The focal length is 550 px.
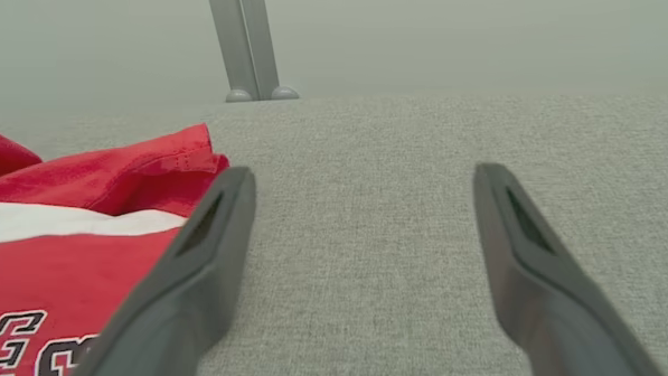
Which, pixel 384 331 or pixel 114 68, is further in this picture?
pixel 114 68

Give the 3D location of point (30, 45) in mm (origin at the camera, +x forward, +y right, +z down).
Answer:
(780, -436, -205)

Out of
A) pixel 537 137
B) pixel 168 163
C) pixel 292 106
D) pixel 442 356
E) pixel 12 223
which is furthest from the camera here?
pixel 292 106

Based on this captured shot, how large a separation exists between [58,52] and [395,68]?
19.00 inches

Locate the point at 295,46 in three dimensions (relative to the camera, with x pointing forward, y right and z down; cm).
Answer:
(73.1, -5.1, -19.1)

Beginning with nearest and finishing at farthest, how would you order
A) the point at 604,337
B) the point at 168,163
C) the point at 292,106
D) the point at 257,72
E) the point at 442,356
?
the point at 604,337, the point at 442,356, the point at 168,163, the point at 292,106, the point at 257,72

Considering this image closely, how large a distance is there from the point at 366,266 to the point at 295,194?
7.4cm

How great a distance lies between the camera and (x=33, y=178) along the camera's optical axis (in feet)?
0.927

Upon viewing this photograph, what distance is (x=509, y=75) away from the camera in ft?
2.341

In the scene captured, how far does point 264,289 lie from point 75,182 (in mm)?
111

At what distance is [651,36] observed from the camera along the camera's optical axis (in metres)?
0.660

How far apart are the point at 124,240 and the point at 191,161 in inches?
2.20

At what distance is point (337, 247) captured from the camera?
0.278 metres

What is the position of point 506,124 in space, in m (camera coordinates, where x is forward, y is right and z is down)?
(0.366, 0.116, -0.042)

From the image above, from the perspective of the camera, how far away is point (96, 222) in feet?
0.847

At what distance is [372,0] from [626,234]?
1.632 ft

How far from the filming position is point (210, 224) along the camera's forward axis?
95 mm

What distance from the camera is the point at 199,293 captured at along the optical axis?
83 mm

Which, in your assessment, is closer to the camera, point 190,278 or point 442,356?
point 190,278

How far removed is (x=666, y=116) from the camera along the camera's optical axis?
35.8 centimetres

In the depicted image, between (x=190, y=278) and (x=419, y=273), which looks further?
(x=419, y=273)

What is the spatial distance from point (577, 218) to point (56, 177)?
265mm

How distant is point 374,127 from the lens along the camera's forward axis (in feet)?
1.262
